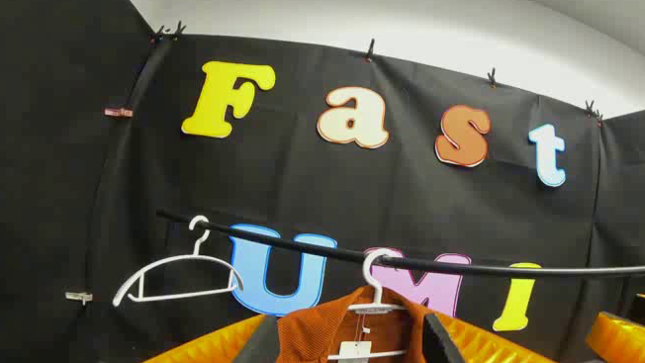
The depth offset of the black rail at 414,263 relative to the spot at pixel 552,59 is -107.1 centimeters.
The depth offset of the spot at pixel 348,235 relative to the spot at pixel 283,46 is -21.8 centimeters.
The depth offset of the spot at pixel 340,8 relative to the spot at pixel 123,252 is 95.4 centimeters.
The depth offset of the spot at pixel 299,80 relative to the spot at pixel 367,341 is 67.7 centimeters.
